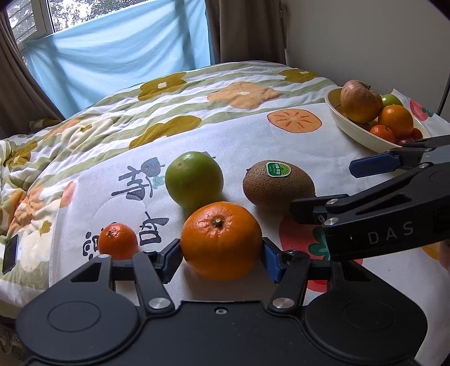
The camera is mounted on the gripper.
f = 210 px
> If I drag the small green fruit near <194, 177> straight away from the wrinkled reddish apple near <361, 104>, which way does it move in the image, right or left?
(A) left
(B) right
(A) left
> With a depth crop keeping only points closer than some threshold, which of the wrinkled reddish apple near <361, 104> or the small orange near <221, 239> could be kept while the other is removed?
(A) the wrinkled reddish apple
(B) the small orange
(B) the small orange
> Pulling the wrinkled reddish apple near <361, 104> to centre it in the picture: is the leading edge its left or right side?
(A) right
(B) left
(B) left
> If you spun the picture half a turn, which of the wrinkled reddish apple near <361, 104> or the small green fruit near <194, 177> would sit higher in the frame?
(A) the wrinkled reddish apple
(B) the small green fruit
(B) the small green fruit
> If I want to set a napkin beside the green apple near <389, 99> on the side away from the small orange near <221, 239>, which side of the green apple near <389, 99> is that in the image, right or left?
(A) right
(B) left
(A) right
> If fog creeps into the image from the top edge, which of the small orange near <221, 239> or the green apple near <389, 99> is swallowed first?
(A) the green apple
(B) the small orange
(A) the green apple
